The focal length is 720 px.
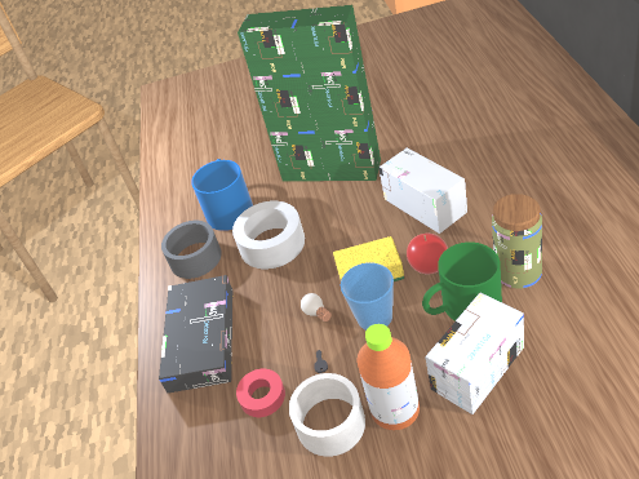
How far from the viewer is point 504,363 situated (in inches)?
37.93

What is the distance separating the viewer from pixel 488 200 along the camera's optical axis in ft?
3.972

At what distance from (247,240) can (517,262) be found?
42.8 centimetres

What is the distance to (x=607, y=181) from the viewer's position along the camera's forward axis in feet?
3.900

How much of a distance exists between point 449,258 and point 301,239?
27.0 centimetres

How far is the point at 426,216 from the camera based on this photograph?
1.178 meters

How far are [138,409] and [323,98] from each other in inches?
22.37

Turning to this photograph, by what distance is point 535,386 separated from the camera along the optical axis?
95.7 cm

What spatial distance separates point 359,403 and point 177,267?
0.427 m

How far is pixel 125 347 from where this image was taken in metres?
1.984

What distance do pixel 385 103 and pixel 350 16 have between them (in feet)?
1.238

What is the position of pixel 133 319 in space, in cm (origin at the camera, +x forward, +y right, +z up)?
(205.3, -53.0, -22.7)

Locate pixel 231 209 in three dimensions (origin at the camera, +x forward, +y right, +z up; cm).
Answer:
(125.6, -15.4, 5.2)

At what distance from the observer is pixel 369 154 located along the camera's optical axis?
1259 millimetres

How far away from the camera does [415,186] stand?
3.800 feet

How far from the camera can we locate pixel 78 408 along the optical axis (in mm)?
1871

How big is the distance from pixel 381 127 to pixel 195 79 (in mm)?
526

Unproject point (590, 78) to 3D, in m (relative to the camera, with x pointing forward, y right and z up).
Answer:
(1.390, 0.523, 0.312)
